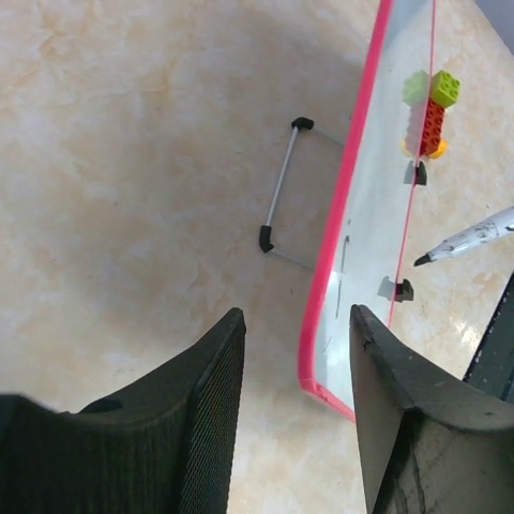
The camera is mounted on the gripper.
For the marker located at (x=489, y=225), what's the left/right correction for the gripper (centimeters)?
7.8 cm right
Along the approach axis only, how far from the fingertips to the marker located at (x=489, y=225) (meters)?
0.049 m
